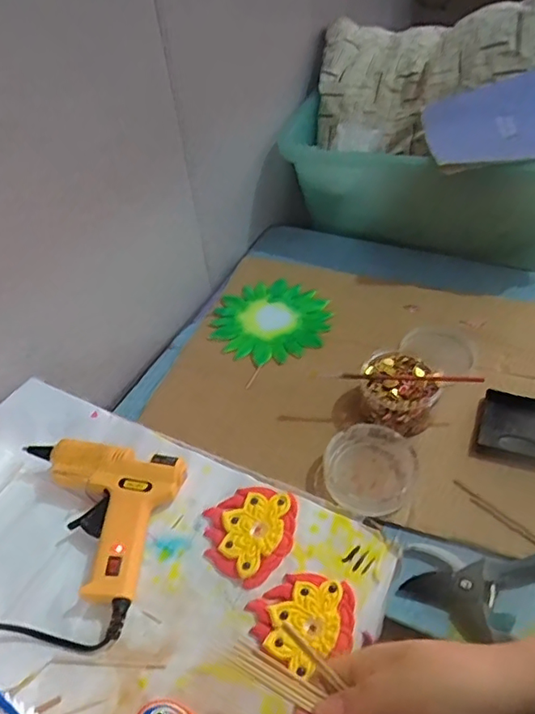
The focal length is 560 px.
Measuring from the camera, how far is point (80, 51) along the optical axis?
0.581m

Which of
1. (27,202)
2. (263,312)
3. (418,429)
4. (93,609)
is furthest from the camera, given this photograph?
(263,312)

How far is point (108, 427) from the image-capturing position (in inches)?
21.55

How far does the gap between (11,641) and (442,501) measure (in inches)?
17.23

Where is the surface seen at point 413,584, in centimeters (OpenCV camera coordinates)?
(14.6, 22.7, 55.8)

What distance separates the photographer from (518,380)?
0.748 meters

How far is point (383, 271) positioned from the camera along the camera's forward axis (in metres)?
1.017

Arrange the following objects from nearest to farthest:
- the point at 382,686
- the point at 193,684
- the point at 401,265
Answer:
the point at 382,686
the point at 193,684
the point at 401,265

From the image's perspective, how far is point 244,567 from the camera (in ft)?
1.414

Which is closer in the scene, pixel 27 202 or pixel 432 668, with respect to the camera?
pixel 432 668

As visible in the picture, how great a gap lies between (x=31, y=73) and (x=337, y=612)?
55.3 cm

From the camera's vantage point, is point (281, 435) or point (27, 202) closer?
point (27, 202)

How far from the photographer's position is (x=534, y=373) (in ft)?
2.459

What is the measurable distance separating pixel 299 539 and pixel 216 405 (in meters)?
0.318

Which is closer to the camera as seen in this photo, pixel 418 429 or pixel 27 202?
pixel 27 202

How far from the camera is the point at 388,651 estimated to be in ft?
1.040

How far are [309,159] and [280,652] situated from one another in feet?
2.520

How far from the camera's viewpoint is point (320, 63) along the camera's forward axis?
3.131ft

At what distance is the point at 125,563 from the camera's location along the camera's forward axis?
0.431 m

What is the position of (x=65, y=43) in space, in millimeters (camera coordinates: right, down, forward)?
(-204, -317, 568)

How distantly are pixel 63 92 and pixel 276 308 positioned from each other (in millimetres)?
412

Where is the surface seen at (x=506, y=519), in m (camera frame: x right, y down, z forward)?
(0.257, 0.174, 0.603)

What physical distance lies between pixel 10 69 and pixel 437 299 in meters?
0.628
